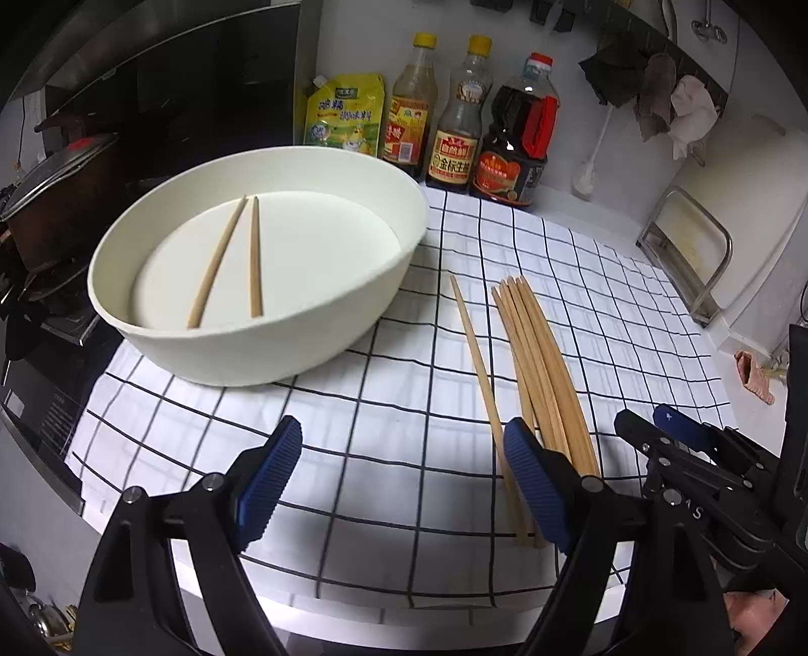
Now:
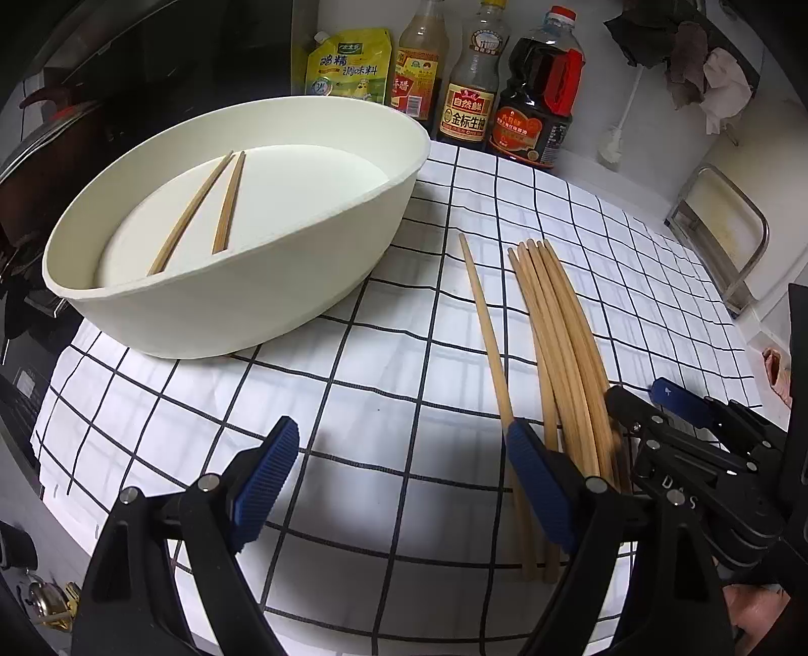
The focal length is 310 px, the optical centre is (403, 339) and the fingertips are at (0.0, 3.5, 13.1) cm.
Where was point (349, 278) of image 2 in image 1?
[370, 321]
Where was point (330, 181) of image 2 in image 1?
[342, 232]
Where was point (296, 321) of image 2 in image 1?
[327, 356]
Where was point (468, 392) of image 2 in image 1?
[464, 405]
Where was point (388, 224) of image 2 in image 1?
[399, 278]
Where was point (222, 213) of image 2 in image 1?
[251, 260]
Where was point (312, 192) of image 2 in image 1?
[327, 242]
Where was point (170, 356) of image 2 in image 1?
[217, 384]
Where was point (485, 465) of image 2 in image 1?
[481, 458]
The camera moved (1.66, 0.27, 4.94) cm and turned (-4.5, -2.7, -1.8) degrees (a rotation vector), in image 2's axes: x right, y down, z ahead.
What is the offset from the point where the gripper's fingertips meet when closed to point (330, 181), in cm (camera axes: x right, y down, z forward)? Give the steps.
Match in image 1: (342, 232)
Lens distortion: too large to triangulate
Depth ≈ 23.2 cm
Right of the camera ≈ -6.2 cm
Down from the camera ≈ -13.3 cm
From the fingertips = (right, down, depth) − fingertips = (-6.2, -13.3, 23.2) − (0.0, 3.5, 13.1) = (-6.2, -16.8, 10.1) cm
Between the fingers? no
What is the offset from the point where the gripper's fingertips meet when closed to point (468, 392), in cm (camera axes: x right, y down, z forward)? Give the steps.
Match in image 1: (464, 405)
Lens distortion: small
Without the rotation = (464, 405) rotated by (4.5, 2.7, 1.8) degrees = (477, 383)
Disparity in x = 477 − 468 = 9 px, too small to triangulate
Depth ≈ 16.3 cm
Right of the camera = (x − centre x) × depth ÷ focal length = (468 − 403) × 16.3 ÷ 310 = 3.4 cm
Down from the camera = (y − centre y) × depth ÷ focal length = (392 − 339) × 16.3 ÷ 310 = 2.8 cm
From the fingertips = (right, down, depth) − fingertips = (3.4, 2.8, 16.3) − (0.0, 3.5, 13.1) = (3.4, -0.7, 3.2) cm
Between the fingers? no
